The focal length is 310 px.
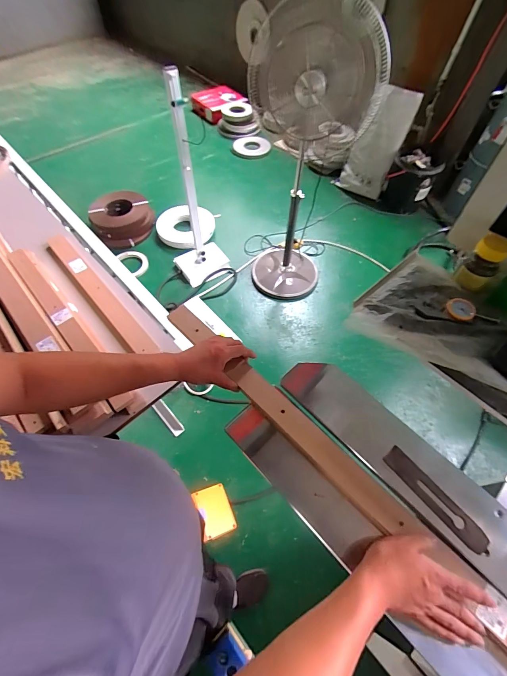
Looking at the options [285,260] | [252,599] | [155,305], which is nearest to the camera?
[155,305]

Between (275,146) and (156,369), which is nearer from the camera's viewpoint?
(156,369)

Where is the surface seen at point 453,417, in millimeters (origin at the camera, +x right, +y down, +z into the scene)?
(991, 397, 1559)

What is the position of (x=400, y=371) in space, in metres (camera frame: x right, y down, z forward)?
(0.776, 0.176, 1.654)

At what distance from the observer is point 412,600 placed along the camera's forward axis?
0.418 meters

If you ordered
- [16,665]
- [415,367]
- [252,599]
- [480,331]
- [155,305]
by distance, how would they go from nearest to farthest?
[16,665], [480,331], [155,305], [252,599], [415,367]

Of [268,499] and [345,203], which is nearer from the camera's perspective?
[268,499]

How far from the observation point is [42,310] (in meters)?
0.851

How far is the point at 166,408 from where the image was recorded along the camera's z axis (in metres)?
1.497

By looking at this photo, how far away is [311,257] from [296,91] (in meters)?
1.070

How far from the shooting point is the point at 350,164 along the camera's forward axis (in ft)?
7.609

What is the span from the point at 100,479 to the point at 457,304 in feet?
1.882

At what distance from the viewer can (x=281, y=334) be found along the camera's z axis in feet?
5.860

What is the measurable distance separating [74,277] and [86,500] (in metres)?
0.904

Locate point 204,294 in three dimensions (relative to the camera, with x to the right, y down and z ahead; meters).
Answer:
(-0.282, -0.250, 1.824)

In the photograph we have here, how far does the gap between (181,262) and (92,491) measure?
1735 millimetres

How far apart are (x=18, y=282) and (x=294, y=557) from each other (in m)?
1.344

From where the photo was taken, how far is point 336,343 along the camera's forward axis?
1.766 meters

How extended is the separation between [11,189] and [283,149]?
1.859 metres

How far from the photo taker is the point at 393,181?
7.270 feet

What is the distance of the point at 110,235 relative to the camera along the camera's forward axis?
201.1 cm

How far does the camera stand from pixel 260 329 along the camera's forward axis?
1.794 m

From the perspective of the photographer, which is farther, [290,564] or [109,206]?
[109,206]
